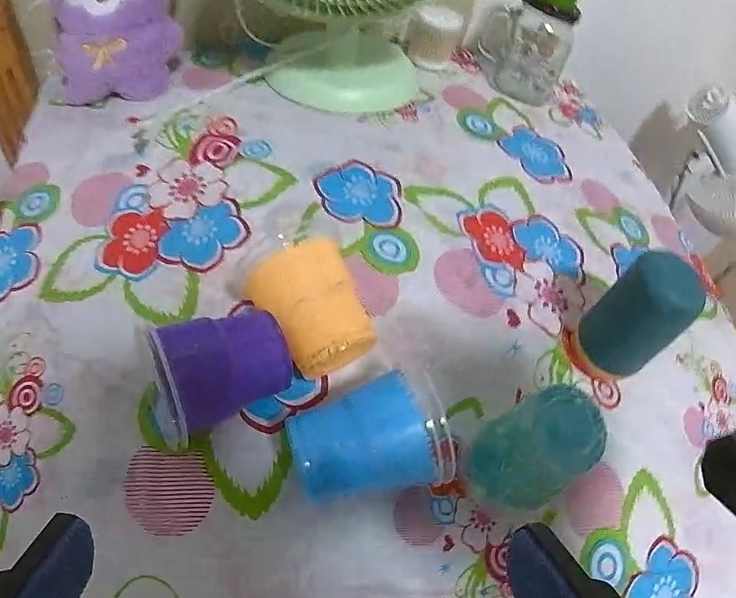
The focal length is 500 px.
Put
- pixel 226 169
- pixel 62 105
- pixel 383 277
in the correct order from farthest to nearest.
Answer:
pixel 62 105, pixel 226 169, pixel 383 277

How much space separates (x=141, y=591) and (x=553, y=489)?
0.810 feet

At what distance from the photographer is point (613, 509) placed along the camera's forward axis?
1.014 feet

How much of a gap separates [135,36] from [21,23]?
0.581 ft

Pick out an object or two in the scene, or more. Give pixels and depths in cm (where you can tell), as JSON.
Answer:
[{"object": "purple cup", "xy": [223, 368], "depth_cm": 25.7}, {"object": "glass mug jar", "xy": [531, 40]}, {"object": "dark teal cup", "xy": [640, 313], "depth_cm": 30.6}, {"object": "purple plush toy", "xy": [113, 3], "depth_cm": 37.8}, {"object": "light blue cup", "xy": [361, 438], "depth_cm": 24.7}, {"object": "orange cup", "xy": [311, 304], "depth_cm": 29.2}]

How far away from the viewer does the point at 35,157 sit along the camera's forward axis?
40.3cm

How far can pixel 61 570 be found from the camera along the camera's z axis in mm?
77

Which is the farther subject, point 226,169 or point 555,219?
point 555,219

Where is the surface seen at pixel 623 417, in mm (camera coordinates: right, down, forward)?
(206, 85, 352)

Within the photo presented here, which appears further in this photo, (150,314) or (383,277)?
(383,277)

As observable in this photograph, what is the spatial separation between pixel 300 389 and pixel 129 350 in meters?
0.122

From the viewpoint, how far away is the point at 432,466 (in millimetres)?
252

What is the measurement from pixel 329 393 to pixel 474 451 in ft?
0.332

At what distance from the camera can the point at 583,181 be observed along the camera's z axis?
506mm

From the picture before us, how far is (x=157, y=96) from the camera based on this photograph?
1.551ft

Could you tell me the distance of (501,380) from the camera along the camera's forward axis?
1.144 feet

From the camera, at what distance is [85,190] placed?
0.387 m

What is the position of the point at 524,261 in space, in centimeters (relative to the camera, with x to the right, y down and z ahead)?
(13.6, -3.5, 41.8)
